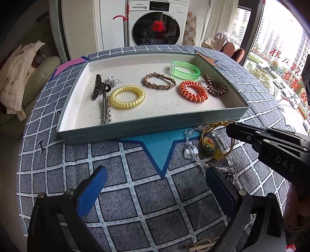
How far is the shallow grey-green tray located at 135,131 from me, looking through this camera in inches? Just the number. 5.6
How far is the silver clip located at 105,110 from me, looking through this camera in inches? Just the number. 6.3
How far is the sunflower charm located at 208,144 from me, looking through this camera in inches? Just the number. 5.9
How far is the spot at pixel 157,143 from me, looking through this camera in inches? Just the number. 5.9
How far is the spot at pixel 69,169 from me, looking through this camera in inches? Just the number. 4.7
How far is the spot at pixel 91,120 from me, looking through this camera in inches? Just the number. 6.3
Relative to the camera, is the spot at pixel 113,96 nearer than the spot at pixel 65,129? No.
